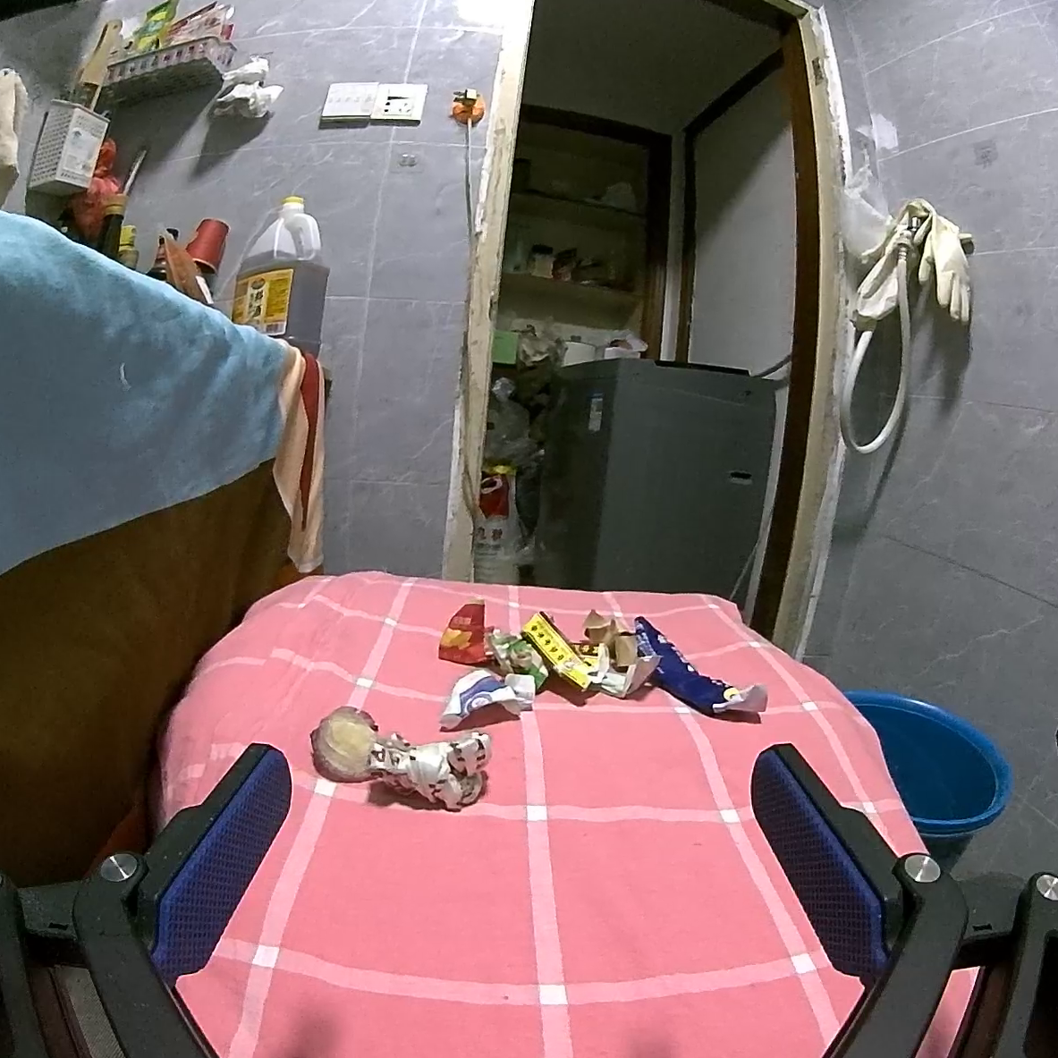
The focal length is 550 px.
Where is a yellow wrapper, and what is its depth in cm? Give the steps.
Position in the image: (554, 647)
Edges: (529, 619), (588, 690)
Size in the image = √((588 − 529)² + (690 − 619)²) = 92 px
Real size ≈ 6.6 cm
Distance from the camera = focal length × real size ÷ size in the image = 550 × 6.6 ÷ 92 = 39.5 cm
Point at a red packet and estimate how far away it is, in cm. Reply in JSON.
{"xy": [464, 634], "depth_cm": 40.4}
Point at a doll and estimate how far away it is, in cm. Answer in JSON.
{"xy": [406, 764], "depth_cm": 25.1}
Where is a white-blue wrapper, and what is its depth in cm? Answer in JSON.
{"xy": [482, 697], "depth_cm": 31.8}
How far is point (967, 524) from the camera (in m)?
0.73
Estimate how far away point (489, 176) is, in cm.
72.1
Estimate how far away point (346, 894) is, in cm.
19.4
